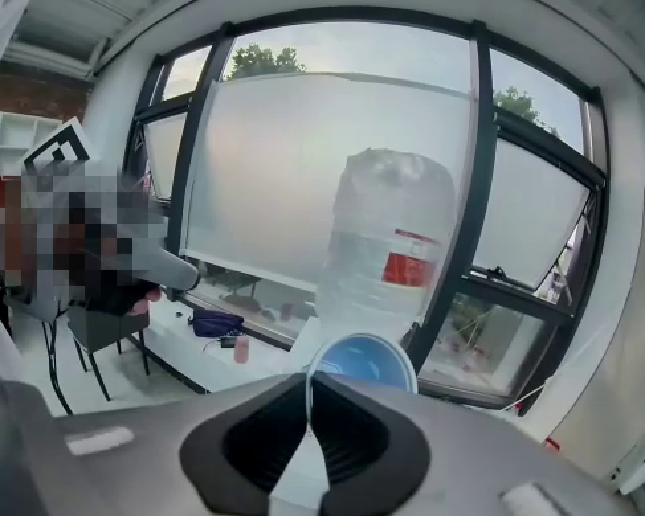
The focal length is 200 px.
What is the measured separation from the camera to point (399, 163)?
0.346m

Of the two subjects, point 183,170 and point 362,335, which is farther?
point 183,170

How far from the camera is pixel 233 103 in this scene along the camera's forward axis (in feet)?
3.472

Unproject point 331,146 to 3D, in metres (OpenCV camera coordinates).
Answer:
(0.052, -0.573, 0.961)

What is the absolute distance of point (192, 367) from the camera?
936mm

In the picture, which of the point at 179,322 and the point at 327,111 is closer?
the point at 327,111

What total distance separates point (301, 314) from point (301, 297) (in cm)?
11.3

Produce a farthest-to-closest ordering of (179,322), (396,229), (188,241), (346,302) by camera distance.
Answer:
(188,241)
(179,322)
(346,302)
(396,229)

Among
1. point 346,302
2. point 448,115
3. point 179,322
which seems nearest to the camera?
point 346,302

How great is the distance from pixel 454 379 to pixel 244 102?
88.18 inches

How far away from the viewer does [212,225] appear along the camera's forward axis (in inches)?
46.97

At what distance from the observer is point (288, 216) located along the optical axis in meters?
1.061

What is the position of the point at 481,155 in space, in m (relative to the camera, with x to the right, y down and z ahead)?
(0.715, -0.468, 0.729)

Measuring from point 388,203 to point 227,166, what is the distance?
45.04 inches

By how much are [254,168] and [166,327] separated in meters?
1.095

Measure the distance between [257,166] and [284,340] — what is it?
3.420 ft

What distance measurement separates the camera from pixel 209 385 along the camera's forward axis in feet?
3.021

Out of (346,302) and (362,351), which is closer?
(362,351)

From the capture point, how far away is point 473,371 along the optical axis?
1.081m

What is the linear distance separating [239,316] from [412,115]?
4.901ft

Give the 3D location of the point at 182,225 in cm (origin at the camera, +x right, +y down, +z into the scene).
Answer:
(-97.9, -24.3, 121.3)

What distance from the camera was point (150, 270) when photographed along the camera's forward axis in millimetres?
125

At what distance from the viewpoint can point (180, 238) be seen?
1226mm
